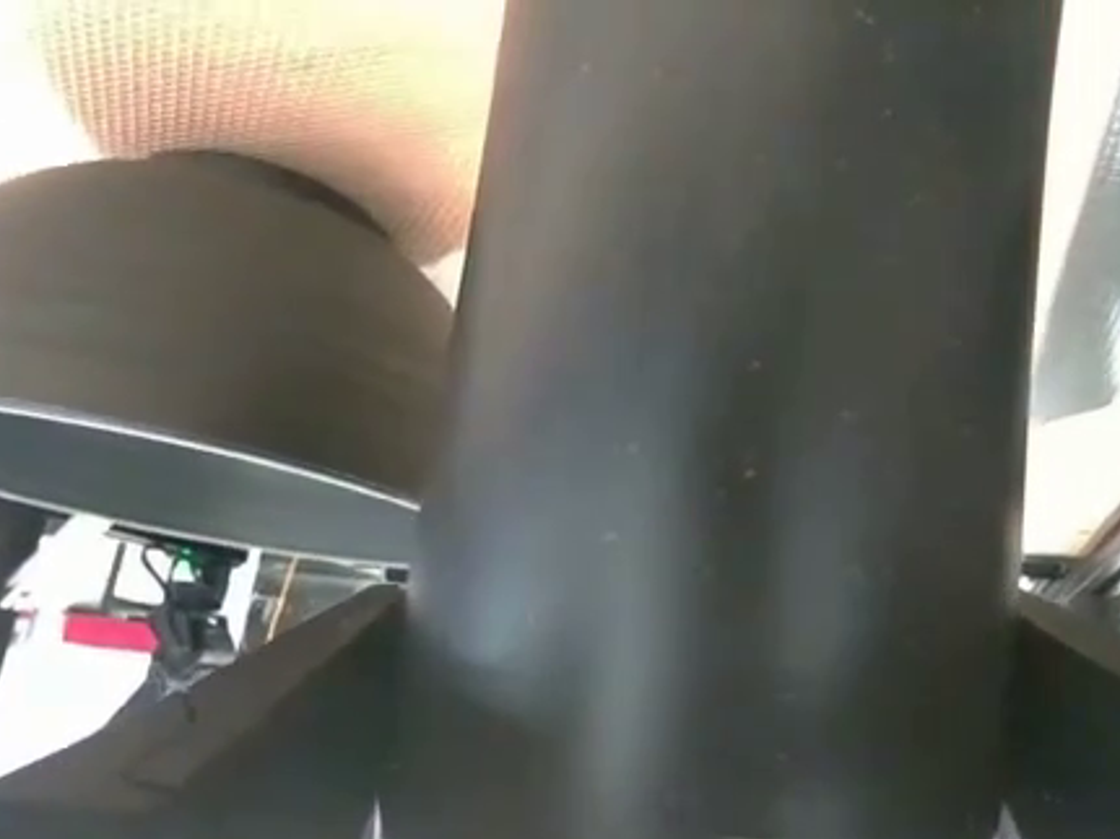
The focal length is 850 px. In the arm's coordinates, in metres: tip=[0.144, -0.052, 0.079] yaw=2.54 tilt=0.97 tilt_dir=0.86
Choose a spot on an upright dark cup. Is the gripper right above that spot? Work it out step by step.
Upright dark cup: pixel (713, 468)
Going straight down, the gripper lands at: (766, 9)
Offset right in the picture: about -0.002 m
Offset up in the picture: about 0.036 m (as if seen from straight overhead; perspective puts the point's pixel below the landing spot)
Picture right, in the arm's axes = (cos(yaw), sin(yaw)) = (cos(2.54), sin(2.54)) = (-0.824, 0.566)
Picture up, in the arm's axes = (-sin(yaw), cos(yaw)) = (-0.566, -0.824)
Move = offset right * picture right + offset up * picture up = -0.002 * (-0.824, 0.566) + 0.036 * (-0.566, -0.824) = (-0.019, -0.031) m
Target = tip + move = (0.144, -0.052) + (-0.019, -0.031) = (0.125, -0.083) m
Length of the move = sqrt((-0.019)^2 + (-0.031)^2) = 0.036 m
Lined up (within 0.02 m)? 0.036 >= 0.02, so no
